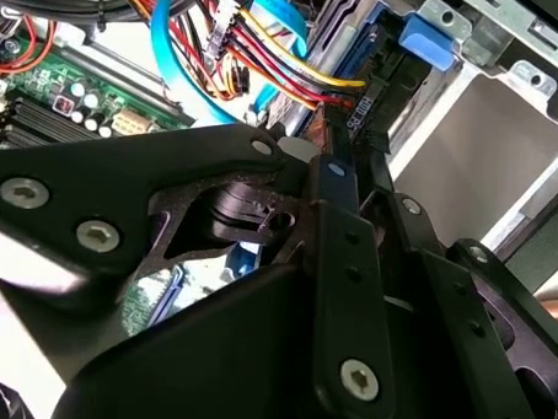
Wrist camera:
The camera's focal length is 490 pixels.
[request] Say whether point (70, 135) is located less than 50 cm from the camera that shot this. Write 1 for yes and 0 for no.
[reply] 1
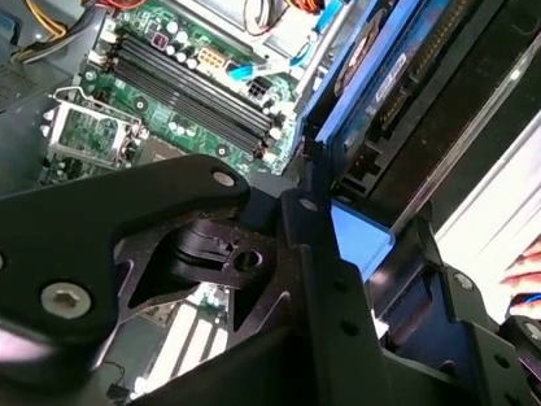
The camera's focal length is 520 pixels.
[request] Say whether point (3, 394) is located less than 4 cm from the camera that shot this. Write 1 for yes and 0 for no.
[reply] 0
